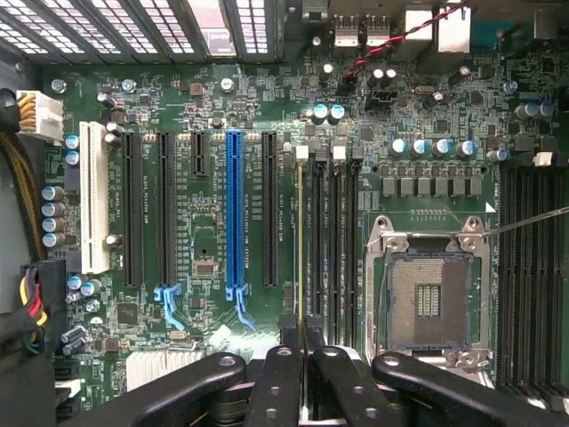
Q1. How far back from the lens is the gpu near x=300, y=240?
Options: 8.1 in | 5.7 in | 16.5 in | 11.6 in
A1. 8.1 in

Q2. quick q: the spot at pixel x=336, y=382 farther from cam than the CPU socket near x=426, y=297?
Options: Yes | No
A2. No

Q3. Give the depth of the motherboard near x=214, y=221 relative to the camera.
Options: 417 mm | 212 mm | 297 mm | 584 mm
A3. 212 mm

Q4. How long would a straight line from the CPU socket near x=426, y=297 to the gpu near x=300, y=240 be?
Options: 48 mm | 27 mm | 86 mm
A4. 86 mm

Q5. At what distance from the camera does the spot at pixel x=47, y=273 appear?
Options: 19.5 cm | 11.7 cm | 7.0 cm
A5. 19.5 cm

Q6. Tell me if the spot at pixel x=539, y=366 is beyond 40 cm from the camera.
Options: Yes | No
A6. No

